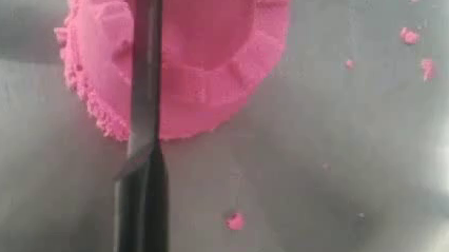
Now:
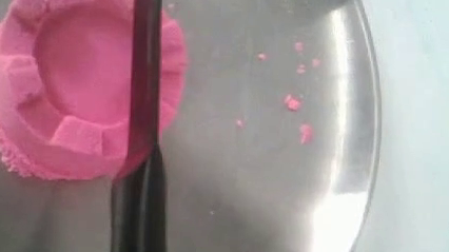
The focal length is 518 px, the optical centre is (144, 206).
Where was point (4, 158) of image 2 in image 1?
[100, 123]
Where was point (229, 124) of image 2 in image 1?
[337, 68]
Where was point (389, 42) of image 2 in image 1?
out of view
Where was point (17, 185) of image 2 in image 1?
[113, 151]
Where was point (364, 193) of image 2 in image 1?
out of view
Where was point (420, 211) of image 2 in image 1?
out of view
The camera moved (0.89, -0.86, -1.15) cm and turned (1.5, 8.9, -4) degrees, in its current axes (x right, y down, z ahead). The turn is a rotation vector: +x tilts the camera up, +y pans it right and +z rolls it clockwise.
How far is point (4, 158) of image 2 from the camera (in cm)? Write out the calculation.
Same point in image 1: (100, 123)
Lens distortion: small
Corrected for the turn = (100, 123) rotated by (-1.5, -8.9, 4) degrees = (23, 129)
Parallax in y = 129 - 158 = -29 px
Pixels from centre = 129 - 206 = -77 px
Depth = (focal length × move down - pixels from centre × move ahead) / parallax = (518 × (-0.86) - (-77) × (-1.15)) / (-29) = (-445.48 - 88.55) / (-29) = -534.03 / (-29) = 18.4 cm
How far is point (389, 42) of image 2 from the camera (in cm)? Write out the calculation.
Same point in image 1: out of view, so can't triangulate
Depth by eye ≈ 27.1 cm
